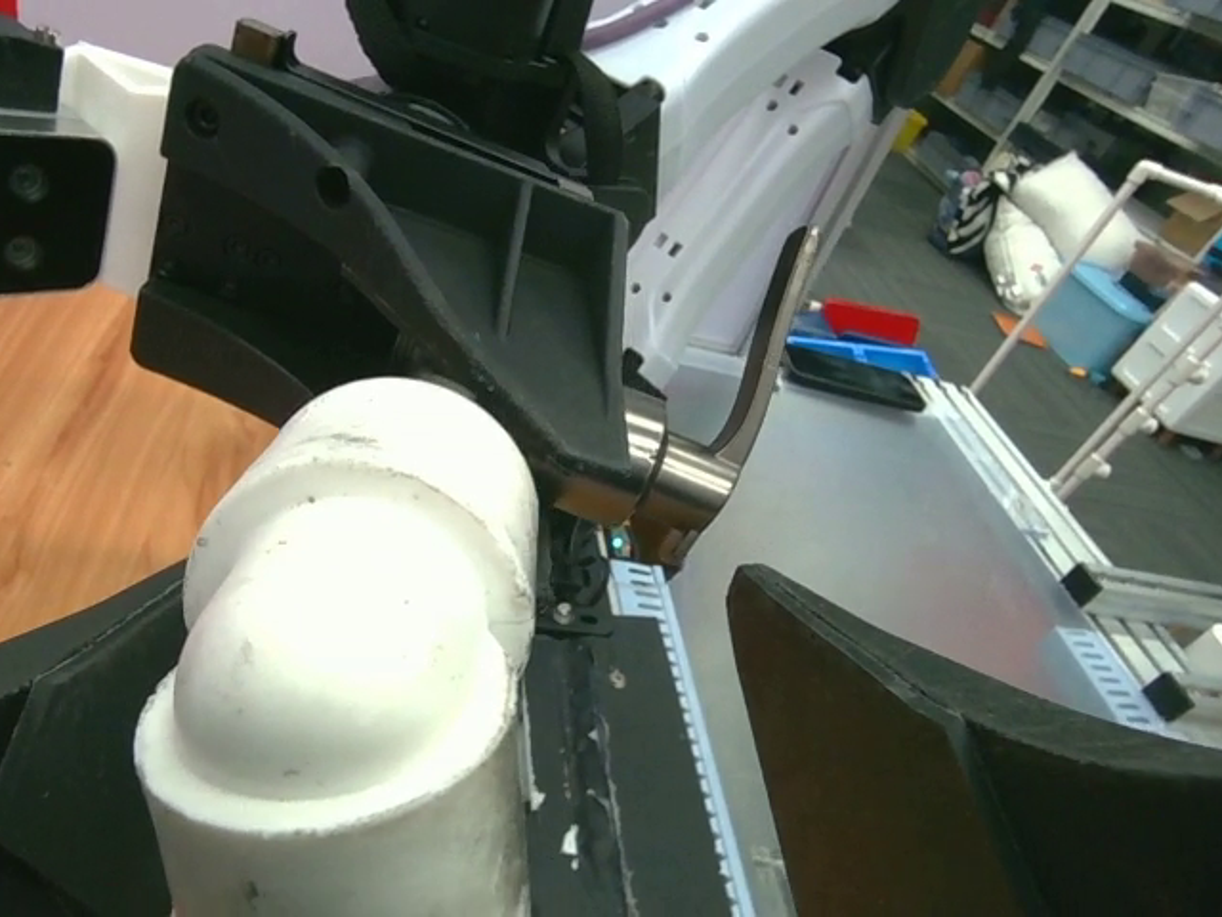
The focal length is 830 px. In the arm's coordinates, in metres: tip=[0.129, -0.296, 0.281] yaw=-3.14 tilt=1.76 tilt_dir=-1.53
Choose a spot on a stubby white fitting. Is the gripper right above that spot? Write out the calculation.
Stubby white fitting: at (390, 440)
Where the gripper would land: below the image
Offset right in the image ≈ -0.021 m
Offset up in the image ≈ -0.039 m (measured in the arm's xy plane; from this camera angle, the point appears above the landing spot)
Image right, in the arm's axes = (cos(yaw), sin(yaw)) = (cos(-3.14), sin(-3.14)) = (-1.000, -0.002)
Image up, in the arm's axes = (-sin(yaw), cos(yaw)) = (0.002, -1.000)
Move = offset right × image right + offset up × image up = -0.021 × (-1.000, -0.002) + (-0.039) × (0.002, -1.000) = (0.021, 0.039) m
Goal = tip + move = (0.129, -0.296) + (0.021, 0.039) = (0.150, -0.257) m
Distance to move = √(0.021² + 0.039²) = 0.044 m
Lined up (within 0.02 m)? 0.044 ≥ 0.02, so no
